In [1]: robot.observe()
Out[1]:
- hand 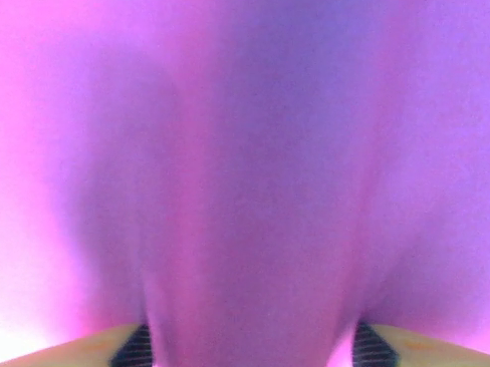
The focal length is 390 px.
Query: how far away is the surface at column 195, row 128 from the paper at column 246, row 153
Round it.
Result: 1 centimeter
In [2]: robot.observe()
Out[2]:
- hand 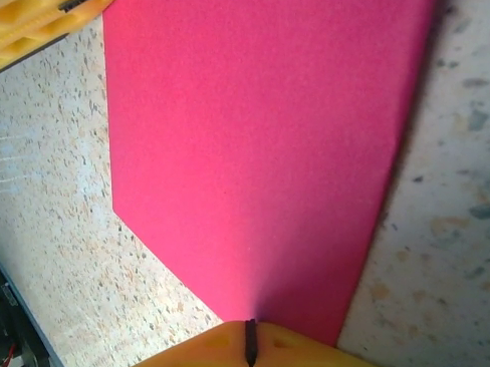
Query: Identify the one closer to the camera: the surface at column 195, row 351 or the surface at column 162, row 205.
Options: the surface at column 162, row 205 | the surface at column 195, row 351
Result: the surface at column 195, row 351
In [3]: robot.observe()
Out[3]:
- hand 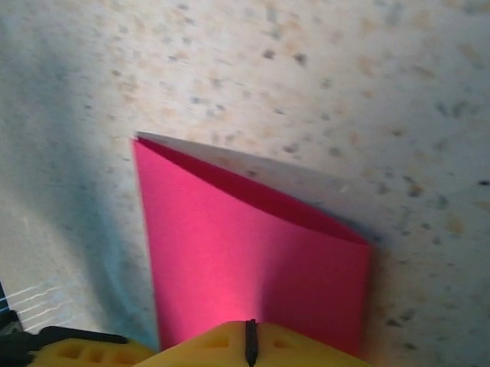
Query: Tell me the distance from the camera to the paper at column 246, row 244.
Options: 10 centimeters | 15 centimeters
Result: 10 centimeters
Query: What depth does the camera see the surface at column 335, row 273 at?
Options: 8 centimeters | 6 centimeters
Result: 8 centimeters
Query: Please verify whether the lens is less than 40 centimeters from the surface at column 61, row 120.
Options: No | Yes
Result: Yes
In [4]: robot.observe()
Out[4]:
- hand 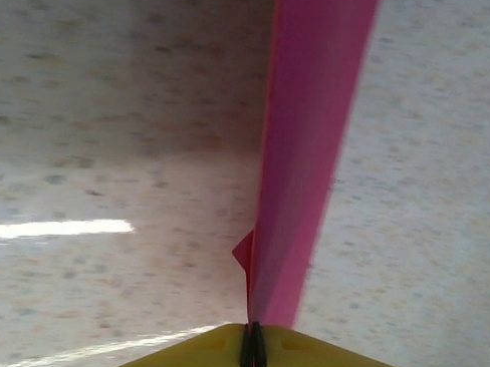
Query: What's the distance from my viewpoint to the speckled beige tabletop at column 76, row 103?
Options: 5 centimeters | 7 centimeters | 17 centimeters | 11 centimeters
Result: 11 centimeters
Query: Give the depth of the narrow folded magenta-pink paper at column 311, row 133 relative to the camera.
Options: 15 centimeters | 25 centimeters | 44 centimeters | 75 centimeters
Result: 15 centimeters
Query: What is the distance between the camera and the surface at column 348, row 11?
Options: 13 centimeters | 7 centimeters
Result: 13 centimeters
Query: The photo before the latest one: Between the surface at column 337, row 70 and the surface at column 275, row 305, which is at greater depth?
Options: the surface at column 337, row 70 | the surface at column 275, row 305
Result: the surface at column 275, row 305
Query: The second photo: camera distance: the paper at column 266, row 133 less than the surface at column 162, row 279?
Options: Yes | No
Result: Yes
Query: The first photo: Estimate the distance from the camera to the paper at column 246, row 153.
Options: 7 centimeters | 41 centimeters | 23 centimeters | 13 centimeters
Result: 7 centimeters
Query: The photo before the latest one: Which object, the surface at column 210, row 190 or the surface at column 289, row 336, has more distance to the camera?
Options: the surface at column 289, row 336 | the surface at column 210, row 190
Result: the surface at column 210, row 190
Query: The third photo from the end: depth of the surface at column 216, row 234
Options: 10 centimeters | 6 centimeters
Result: 10 centimeters
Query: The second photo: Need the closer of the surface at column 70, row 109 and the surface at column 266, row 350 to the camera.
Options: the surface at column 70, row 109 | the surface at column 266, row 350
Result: the surface at column 266, row 350
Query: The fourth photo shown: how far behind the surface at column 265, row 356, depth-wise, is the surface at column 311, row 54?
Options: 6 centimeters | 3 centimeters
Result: 6 centimeters
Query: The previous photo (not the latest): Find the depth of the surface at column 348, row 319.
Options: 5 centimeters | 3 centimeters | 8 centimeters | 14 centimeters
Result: 8 centimeters
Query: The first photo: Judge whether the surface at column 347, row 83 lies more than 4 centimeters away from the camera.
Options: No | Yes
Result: Yes
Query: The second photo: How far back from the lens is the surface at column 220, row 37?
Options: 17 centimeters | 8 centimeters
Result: 8 centimeters
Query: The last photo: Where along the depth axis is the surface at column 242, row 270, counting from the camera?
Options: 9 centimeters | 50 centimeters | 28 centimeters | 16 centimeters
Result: 16 centimeters
